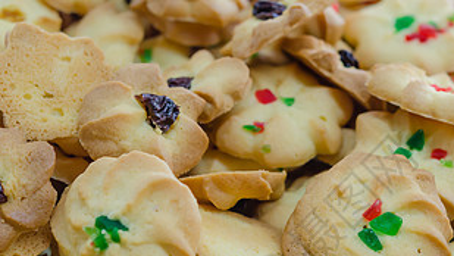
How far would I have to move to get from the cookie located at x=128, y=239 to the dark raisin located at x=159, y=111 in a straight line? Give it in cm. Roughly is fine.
5 cm
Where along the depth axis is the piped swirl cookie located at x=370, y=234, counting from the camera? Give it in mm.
327 mm
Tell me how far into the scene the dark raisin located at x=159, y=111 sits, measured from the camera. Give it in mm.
335 mm
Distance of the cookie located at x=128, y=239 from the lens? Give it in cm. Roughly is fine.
30 cm
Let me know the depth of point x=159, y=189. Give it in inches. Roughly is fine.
12 in
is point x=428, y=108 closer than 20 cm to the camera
Nope
